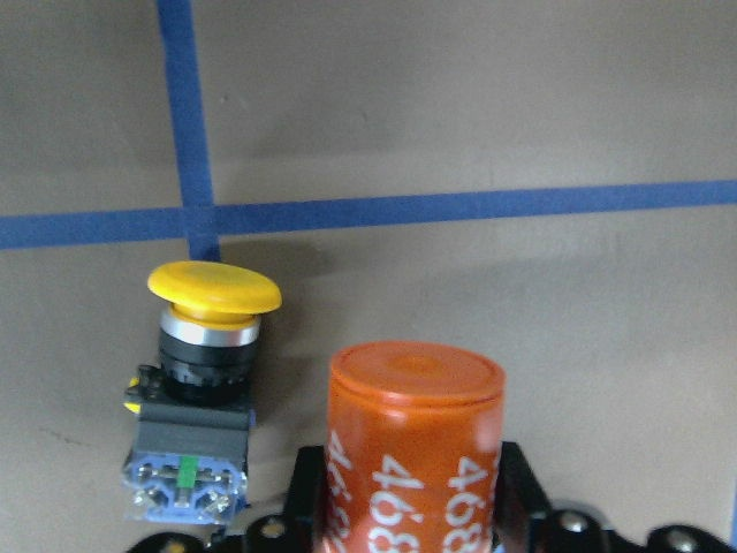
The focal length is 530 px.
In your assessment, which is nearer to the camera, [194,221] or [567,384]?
[194,221]

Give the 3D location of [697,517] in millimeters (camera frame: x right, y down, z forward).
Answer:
(156, 117, 256)

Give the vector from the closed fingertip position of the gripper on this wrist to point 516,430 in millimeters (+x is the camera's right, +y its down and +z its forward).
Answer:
(48, 6, 63)

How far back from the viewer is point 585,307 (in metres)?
0.221

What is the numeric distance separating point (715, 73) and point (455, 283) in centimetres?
13.8

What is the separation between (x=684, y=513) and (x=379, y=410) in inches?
8.31

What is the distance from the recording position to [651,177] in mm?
217

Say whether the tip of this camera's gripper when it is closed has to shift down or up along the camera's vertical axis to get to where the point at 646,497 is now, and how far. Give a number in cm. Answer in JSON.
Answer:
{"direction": "down", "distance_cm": 4.4}

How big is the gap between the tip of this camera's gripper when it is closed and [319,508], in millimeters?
38

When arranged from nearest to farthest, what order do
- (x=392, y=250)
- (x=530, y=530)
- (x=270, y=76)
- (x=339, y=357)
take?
(x=530, y=530) → (x=339, y=357) → (x=270, y=76) → (x=392, y=250)

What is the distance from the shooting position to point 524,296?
0.213m

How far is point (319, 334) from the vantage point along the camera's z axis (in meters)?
0.196

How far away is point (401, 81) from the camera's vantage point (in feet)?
0.611

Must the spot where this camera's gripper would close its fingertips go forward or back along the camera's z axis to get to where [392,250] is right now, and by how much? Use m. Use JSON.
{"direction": "forward", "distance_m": 0.036}

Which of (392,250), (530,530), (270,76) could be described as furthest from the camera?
(392,250)

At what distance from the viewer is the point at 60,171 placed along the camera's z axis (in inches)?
6.57

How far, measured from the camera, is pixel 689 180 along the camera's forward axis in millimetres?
222

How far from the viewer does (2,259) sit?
168 millimetres

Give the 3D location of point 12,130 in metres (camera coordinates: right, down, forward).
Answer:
(-0.110, -0.044, 0.162)

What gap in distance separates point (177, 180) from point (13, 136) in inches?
1.93

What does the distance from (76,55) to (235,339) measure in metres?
0.099

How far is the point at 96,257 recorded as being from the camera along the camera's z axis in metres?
0.174

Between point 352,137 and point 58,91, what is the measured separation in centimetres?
9.3

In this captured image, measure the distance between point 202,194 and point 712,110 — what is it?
20.5 centimetres

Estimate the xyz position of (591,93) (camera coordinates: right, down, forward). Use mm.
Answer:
(84, -70, 204)

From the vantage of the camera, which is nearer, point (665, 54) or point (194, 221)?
point (194, 221)

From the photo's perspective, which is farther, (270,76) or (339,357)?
(270,76)
